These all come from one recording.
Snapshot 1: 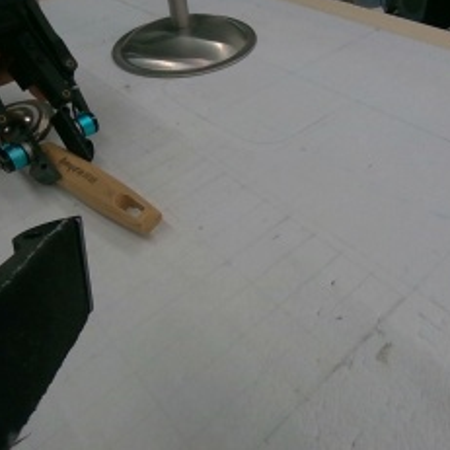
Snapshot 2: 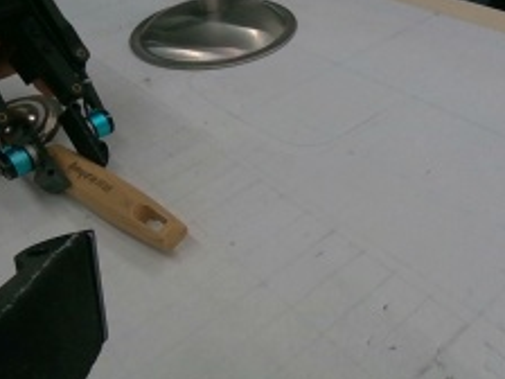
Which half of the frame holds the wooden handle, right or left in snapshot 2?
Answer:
left
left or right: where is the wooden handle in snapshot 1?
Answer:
left
